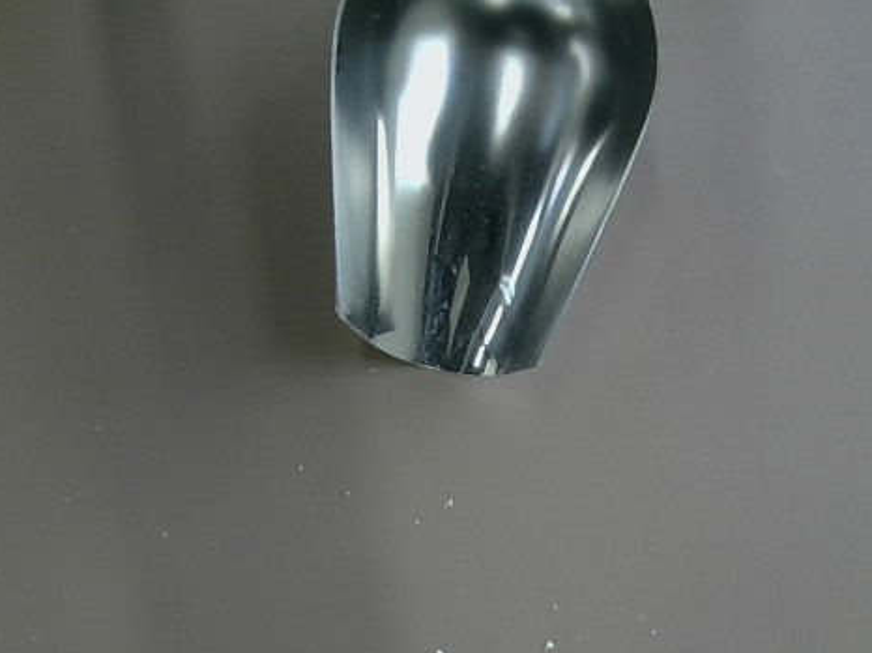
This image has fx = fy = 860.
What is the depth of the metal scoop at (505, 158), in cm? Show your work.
Actual size ~ 9.3 cm
Edges: (334, 158), (631, 158)
Size in the image = 631 - 334 = 297 px
Distance = focal length * actual size / size in the image = 860 * 9.3 / 297 = 26.9 cm
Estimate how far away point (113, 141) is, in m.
0.29
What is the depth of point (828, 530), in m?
0.31
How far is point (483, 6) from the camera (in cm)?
25.9
